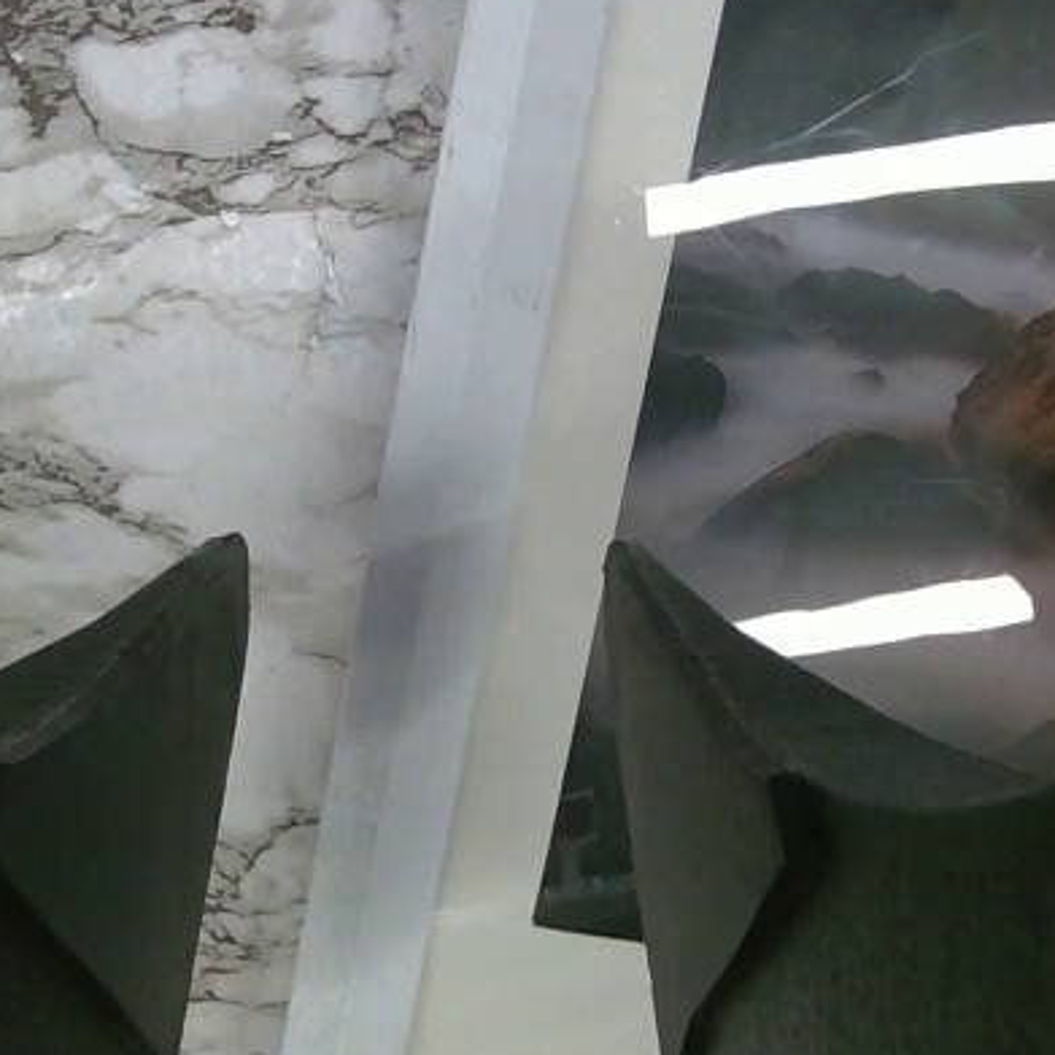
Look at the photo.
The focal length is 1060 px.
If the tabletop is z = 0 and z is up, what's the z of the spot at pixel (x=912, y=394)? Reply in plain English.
It's 0.0 cm up.

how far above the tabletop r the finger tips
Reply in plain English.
The drop is 5.6 cm.

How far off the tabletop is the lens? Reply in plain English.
It's 20.1 cm up.

